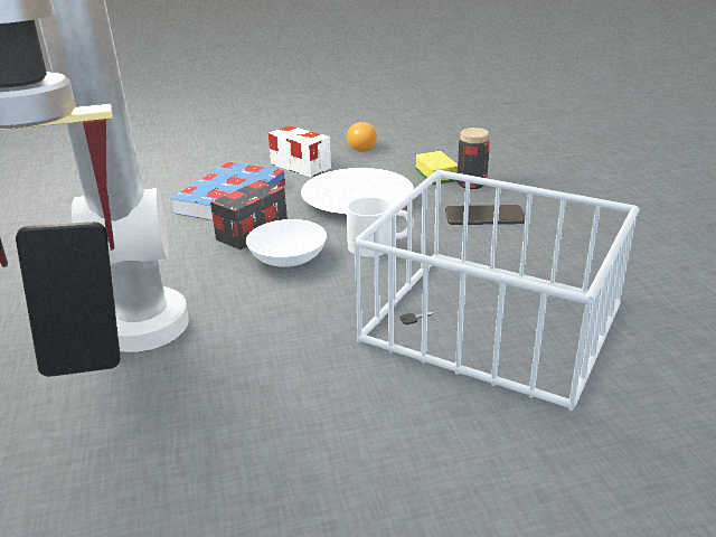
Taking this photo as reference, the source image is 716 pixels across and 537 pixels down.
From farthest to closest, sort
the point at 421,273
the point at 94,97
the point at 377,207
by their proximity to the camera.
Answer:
the point at 377,207, the point at 421,273, the point at 94,97

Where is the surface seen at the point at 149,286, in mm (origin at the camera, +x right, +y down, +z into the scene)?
(-283, 25, 924)

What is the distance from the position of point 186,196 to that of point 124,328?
44.1 cm

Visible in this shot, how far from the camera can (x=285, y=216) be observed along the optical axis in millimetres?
1247

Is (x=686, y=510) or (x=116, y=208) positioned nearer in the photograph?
(x=686, y=510)

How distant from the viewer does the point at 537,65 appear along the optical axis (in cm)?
220.6

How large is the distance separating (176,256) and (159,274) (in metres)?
0.232

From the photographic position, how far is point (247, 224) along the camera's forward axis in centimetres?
117.5

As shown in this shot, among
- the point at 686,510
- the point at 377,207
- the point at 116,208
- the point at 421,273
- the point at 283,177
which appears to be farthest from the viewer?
the point at 283,177

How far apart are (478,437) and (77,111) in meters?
0.537

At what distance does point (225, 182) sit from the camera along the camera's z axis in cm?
136.0

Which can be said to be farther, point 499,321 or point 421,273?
point 421,273

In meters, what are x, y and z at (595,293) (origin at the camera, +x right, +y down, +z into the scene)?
(0.259, 0.027, 0.741)

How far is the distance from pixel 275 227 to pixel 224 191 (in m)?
0.193

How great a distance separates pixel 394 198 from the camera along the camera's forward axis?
4.361 feet

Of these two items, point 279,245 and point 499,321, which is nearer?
point 499,321

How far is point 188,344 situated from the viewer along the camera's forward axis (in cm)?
95.0

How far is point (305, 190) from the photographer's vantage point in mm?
1345

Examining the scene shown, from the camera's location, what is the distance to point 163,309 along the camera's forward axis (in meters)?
0.962

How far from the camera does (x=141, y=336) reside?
3.019 ft

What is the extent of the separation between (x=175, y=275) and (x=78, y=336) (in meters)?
0.522

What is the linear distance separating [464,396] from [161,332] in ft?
1.368

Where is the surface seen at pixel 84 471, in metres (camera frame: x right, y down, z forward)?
(-0.302, 0.224, 0.751)
